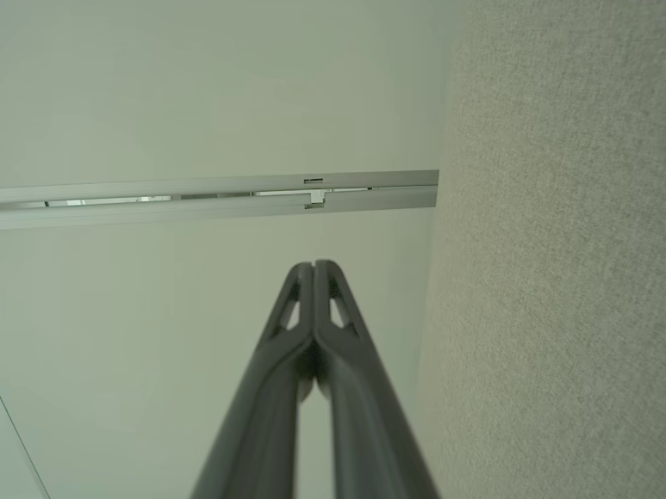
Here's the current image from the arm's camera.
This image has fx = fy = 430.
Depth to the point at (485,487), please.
295 millimeters.
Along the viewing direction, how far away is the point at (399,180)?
764 millimeters.
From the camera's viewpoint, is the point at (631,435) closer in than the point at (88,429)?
Yes.
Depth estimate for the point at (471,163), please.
296 millimeters.
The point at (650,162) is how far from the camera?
157 millimeters.
